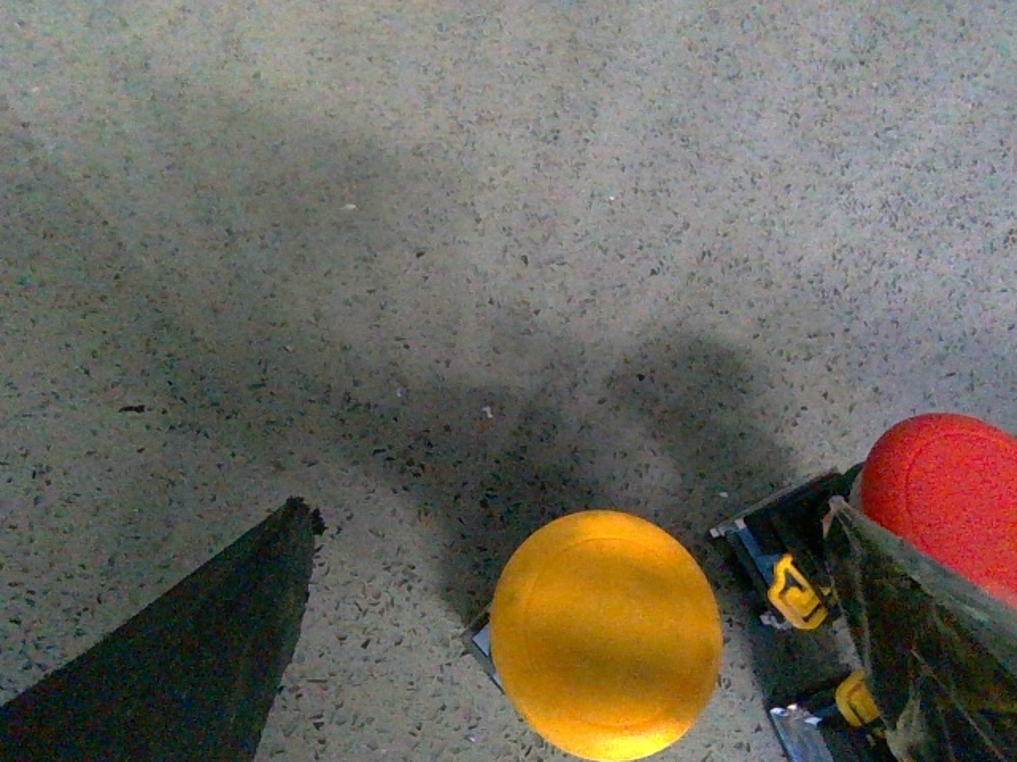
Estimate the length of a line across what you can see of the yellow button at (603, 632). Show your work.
Actual size ≈ 3.7 cm
Opposite edges: (518, 547), (693, 722)
Apparent size = √((693 - 518)² + (722 - 547)²) = 247 px
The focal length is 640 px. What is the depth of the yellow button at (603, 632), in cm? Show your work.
Distance = focal length × actual size / apparent size = 640 × 3.7 / 247 = 9.6 cm
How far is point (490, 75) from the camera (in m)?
0.245
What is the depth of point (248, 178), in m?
0.218
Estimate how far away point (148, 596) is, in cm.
16.5
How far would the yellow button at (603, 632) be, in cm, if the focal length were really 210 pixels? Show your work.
Distance = focal length × actual size / apparent size = 210 × 3.7 / 247 = 3.1 cm
